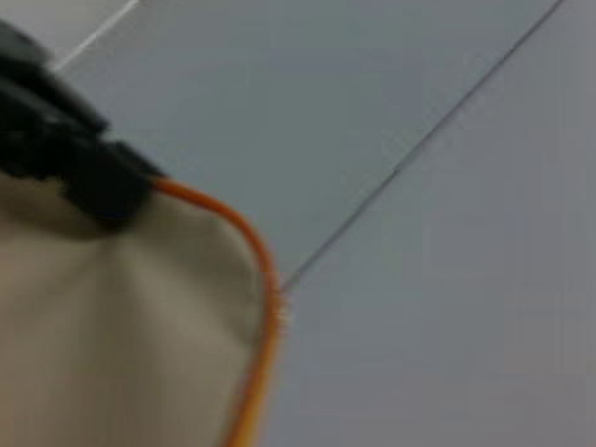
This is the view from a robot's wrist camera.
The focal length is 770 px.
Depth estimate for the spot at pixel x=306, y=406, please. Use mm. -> 593 millimeters.
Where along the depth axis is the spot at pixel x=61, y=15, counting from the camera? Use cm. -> 80.5 centimeters.
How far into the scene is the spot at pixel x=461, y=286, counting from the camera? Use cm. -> 59.6 centimeters.
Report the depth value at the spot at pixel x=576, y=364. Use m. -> 0.551 meters.
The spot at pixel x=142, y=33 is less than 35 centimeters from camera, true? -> No.
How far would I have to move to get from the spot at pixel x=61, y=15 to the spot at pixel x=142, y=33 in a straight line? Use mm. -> 85 millimeters.
